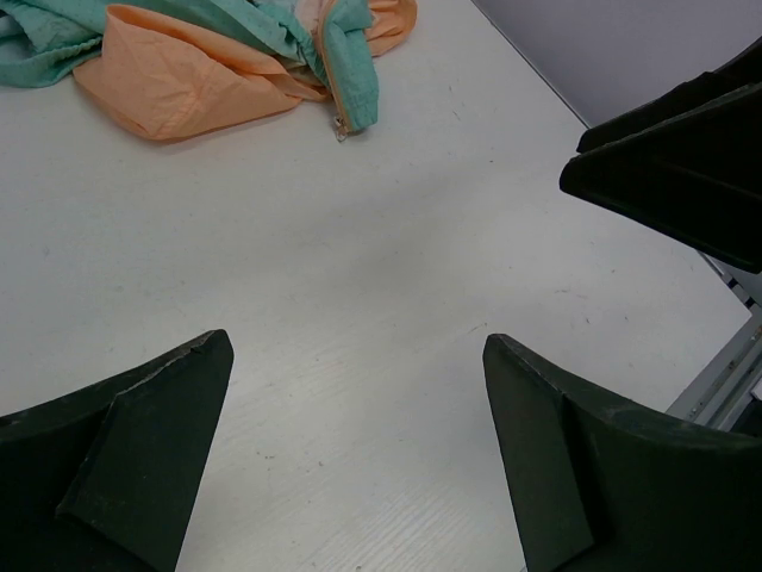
Input: With the gripper not moving, is it right or left that the zipper at (x=342, y=124) must go in the image to align with it?
Output: Right
Input: which way to slide the teal fabric at (x=51, y=36) so it lines up with the gripper, left or right in the photo?
Output: Right
Input: Picture-wise, does getting the zipper at (x=342, y=124) to the teal fabric at (x=51, y=36) require moving it down or up?
Output: Up
